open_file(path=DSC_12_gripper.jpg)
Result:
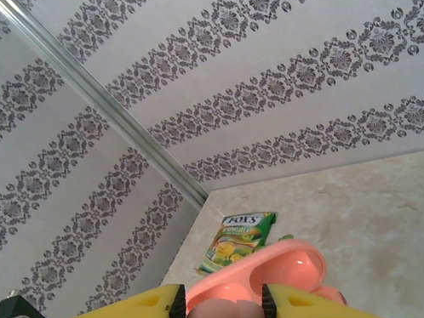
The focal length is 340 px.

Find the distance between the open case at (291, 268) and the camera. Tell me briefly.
About 12.3 cm.
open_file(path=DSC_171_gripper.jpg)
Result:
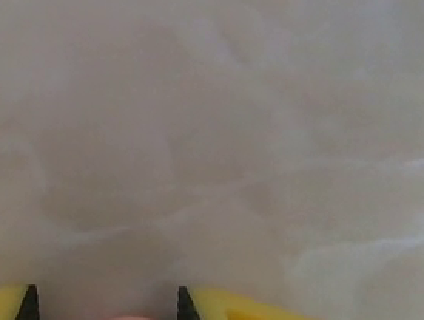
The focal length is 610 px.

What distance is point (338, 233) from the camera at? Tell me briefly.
Roughly 10.1 cm from the viewpoint.
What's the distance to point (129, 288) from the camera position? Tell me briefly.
9.6 cm, roughly.
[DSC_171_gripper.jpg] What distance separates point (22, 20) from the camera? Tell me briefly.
Looks like 8.3 cm.
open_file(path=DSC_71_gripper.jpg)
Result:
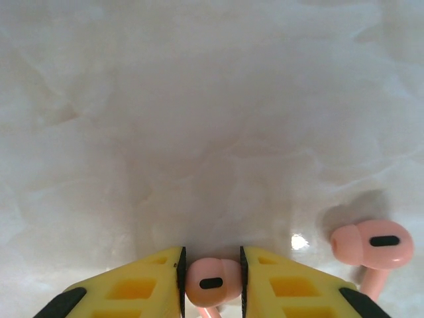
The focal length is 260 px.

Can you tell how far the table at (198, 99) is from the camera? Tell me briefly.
I'd say 8.0 cm.
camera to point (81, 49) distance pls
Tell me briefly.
7.7 cm, roughly.
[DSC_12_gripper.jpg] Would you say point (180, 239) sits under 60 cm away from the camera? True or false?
False.
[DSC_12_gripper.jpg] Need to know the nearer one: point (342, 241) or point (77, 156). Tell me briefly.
Going with point (342, 241).
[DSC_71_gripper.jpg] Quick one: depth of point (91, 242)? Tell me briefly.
9.4 cm.
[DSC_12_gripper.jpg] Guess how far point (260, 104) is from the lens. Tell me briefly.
62.5 cm.
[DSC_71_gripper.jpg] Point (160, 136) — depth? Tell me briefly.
Close to 8.3 cm.
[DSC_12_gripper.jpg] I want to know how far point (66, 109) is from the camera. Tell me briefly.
It's 74.6 cm away.
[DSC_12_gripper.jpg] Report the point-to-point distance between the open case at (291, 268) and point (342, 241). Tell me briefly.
My estimate is 43.5 cm.
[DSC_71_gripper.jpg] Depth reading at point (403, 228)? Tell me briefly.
Close to 7.9 cm.
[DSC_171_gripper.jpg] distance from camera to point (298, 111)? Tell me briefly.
I'd estimate 9.5 cm.
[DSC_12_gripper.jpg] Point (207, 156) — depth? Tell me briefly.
That's 81.4 cm.
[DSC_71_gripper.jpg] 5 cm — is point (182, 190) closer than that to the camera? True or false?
False.
